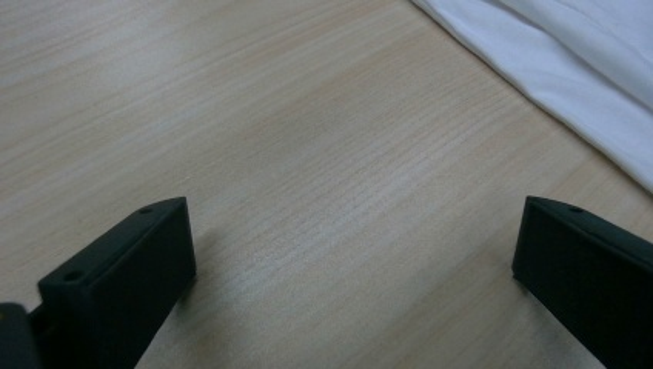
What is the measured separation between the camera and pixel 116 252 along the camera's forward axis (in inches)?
2.38

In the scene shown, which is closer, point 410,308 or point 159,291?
point 159,291

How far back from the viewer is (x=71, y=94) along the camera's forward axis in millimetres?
127

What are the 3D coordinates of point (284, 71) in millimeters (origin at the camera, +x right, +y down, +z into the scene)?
(-17, -45, 134)

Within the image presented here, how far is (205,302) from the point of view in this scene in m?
0.093

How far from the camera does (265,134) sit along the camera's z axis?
0.119m

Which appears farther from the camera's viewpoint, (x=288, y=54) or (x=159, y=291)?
(x=288, y=54)

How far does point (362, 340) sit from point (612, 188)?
96mm

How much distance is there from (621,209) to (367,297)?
8.7cm

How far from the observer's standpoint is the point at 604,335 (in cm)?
6.1

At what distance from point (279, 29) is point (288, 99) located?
3.9 cm

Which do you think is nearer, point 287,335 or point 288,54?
point 287,335

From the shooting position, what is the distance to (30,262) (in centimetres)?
9.7

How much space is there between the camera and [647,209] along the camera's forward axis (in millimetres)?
106

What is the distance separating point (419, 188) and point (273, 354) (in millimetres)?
66

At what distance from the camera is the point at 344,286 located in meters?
0.095

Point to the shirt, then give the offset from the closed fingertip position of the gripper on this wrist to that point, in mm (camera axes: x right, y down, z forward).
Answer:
(570, 62), offset (89, -57, 20)

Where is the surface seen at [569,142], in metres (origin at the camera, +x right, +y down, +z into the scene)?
(0.087, -0.015, 0.118)
